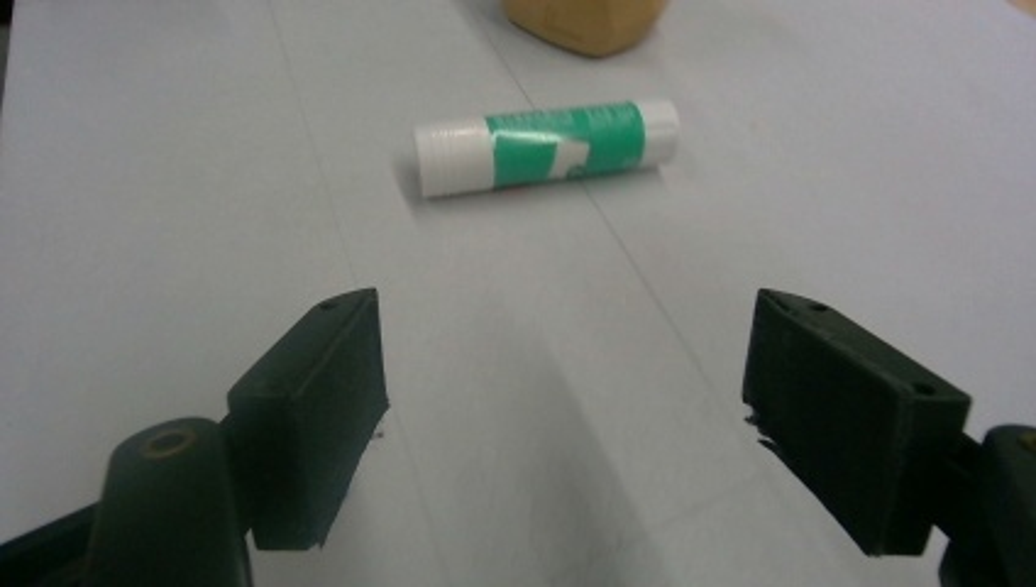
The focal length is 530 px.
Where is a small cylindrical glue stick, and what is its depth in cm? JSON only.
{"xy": [485, 152], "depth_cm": 18.1}
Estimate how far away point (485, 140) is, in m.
0.181
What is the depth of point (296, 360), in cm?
7.2
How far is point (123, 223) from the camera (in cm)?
18.1
